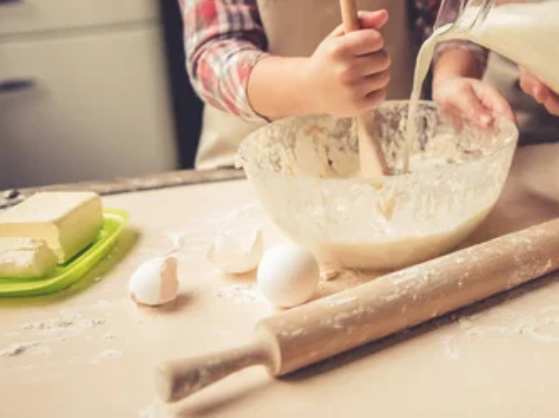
> Please identify which of the wooden spoon and the wooden rolling pin @ (392, 301) is nearest the camera.
wooden rolling pin
> Whats the length of the glass mixing bowl
In cm, please.
21
